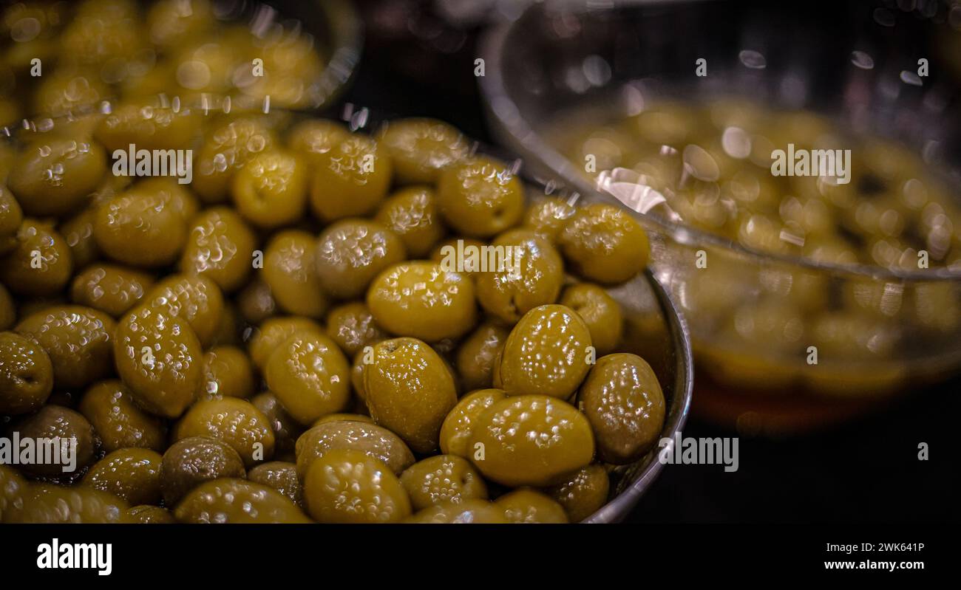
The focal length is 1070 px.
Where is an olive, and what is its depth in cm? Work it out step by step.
Position in the image: (236, 503)
Endpoints: (177, 505), (300, 509)
Size in the image = √((300 - 177)² + (509 - 505)²) = 123 px
Real size ≈ 2.5 cm
Depth = focal length × real size / size in the image = 1070 × 2.5 / 123 = 21.7 cm
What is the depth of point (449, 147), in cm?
29.5
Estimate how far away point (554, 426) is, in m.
0.228
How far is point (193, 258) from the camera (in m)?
0.271
